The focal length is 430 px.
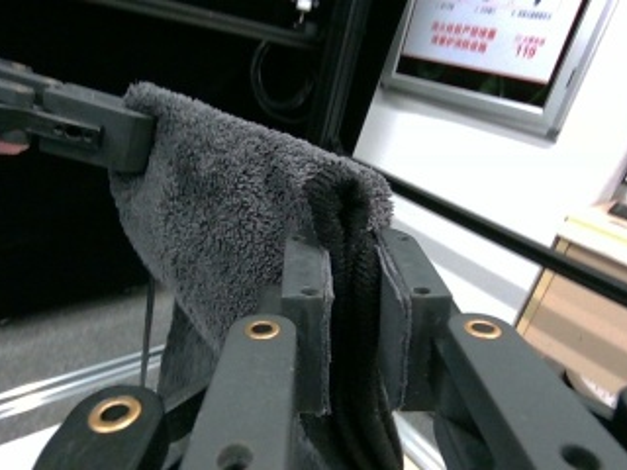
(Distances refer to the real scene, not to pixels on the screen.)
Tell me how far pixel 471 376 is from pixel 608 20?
1.28 metres

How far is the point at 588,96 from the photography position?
1083mm

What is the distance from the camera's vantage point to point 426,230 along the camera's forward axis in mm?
1465

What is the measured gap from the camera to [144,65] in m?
1.07

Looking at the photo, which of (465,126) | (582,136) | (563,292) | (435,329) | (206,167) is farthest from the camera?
(465,126)

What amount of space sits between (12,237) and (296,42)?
37.27 inches

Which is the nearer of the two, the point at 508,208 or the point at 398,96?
the point at 508,208

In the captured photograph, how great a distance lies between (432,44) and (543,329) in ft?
3.06

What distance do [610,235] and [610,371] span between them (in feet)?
1.23

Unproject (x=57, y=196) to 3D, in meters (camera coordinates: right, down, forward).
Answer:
(-0.688, -0.103, 1.132)

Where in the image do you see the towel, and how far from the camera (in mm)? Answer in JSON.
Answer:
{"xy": [230, 196], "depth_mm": 144}

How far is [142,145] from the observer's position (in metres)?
0.17

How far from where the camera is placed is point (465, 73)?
1272mm

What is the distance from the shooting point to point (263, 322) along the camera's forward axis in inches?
2.85

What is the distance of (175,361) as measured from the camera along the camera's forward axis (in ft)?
0.60

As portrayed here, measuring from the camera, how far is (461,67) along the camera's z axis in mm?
1278

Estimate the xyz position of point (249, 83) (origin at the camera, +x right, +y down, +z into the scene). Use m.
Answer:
(-0.194, -0.462, 1.291)

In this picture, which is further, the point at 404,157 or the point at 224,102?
the point at 404,157
